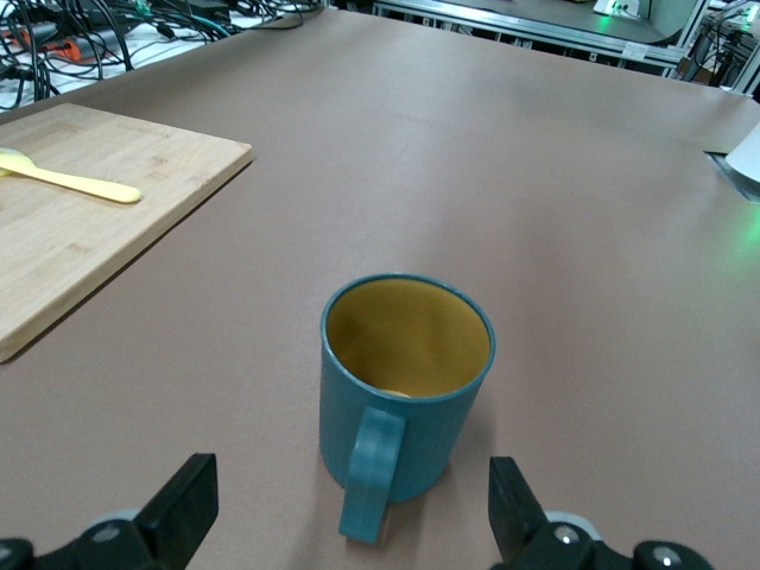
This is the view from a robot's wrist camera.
fingertip-to-cup @ x=407, y=343 displacement (m): right 0.024, then up 0.024, then forward 0.098
